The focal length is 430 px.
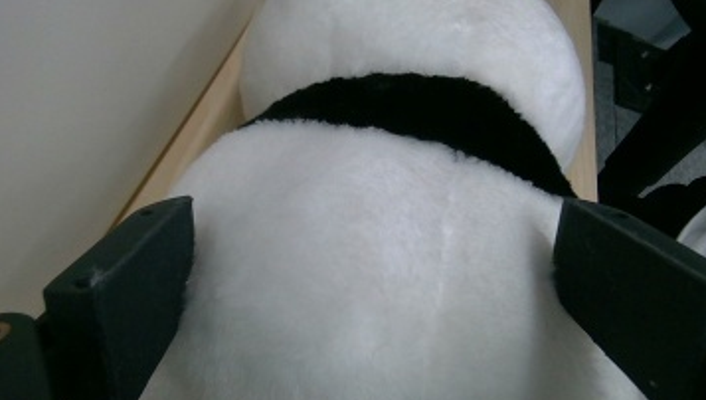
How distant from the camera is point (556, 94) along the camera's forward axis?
5.54 inches

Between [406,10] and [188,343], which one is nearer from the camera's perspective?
[188,343]

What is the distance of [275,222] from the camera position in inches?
3.09

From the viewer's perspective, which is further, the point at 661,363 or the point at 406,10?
the point at 406,10

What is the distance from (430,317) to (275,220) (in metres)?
0.03

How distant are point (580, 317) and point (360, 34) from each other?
98 mm

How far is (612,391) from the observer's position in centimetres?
7.4

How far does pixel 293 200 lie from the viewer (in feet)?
0.26

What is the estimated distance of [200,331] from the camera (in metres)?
0.07

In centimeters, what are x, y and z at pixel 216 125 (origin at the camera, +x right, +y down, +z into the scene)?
(-7.4, -4.0, 22.9)

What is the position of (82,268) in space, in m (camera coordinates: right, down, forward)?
(-0.040, 0.010, 0.062)

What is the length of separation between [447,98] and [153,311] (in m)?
0.08

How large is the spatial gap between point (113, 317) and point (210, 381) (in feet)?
0.07

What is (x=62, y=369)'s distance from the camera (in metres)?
0.06

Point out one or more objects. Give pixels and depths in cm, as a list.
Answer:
- white plush [382, 280]: 8.2 cm

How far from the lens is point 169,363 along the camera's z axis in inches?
2.99

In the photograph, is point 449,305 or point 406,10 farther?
point 406,10

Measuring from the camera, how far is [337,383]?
0.08 m
